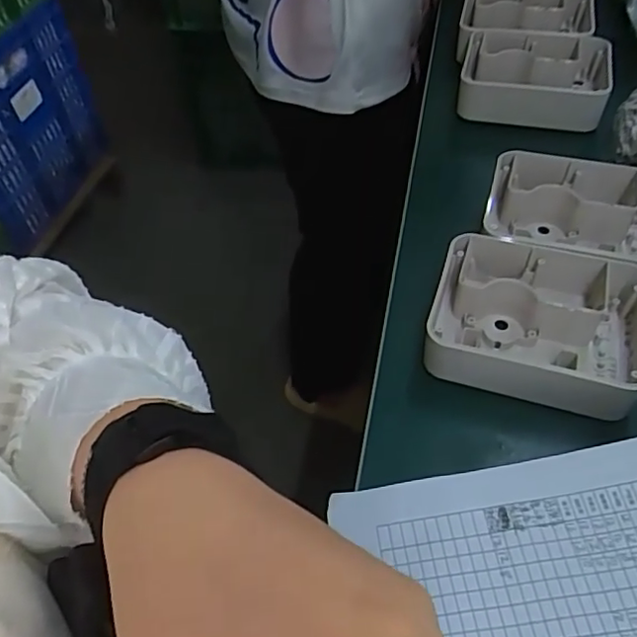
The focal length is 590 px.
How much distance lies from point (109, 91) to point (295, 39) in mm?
1282

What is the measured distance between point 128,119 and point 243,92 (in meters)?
0.38

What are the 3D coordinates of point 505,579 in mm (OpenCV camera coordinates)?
(84, 117, 272)

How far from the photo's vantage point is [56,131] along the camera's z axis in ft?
4.61

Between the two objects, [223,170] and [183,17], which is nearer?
[183,17]

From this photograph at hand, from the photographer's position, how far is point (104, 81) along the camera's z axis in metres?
1.70

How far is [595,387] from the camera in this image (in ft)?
1.12

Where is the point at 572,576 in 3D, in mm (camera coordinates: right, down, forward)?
(113, 115, 270)

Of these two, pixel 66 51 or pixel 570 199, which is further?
pixel 66 51

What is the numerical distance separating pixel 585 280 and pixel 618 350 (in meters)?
0.06

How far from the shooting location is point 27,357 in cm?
25.6

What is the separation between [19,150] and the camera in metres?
1.30

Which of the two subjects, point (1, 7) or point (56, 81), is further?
point (56, 81)

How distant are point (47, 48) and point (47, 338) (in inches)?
52.22

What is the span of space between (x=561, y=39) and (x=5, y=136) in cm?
113.3

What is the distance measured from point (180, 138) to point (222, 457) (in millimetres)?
1702

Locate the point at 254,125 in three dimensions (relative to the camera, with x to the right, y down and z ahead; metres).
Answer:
(-0.181, -0.543, 1.660)

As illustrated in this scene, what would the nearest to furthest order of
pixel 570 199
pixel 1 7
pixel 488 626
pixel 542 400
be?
pixel 488 626 < pixel 542 400 < pixel 570 199 < pixel 1 7

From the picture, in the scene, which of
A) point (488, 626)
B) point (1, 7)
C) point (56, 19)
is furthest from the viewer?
point (56, 19)

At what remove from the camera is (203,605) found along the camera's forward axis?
15.2 centimetres

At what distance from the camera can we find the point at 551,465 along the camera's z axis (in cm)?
29.6

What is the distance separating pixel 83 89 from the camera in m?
1.48

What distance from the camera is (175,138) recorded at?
69.22 inches
